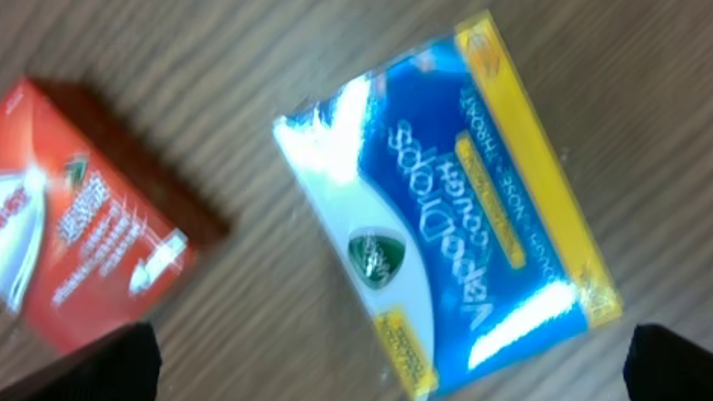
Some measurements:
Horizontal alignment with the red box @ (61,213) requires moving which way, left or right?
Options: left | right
left
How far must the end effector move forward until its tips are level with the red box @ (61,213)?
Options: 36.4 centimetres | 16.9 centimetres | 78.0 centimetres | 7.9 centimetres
7.9 centimetres
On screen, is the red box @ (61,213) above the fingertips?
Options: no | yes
yes
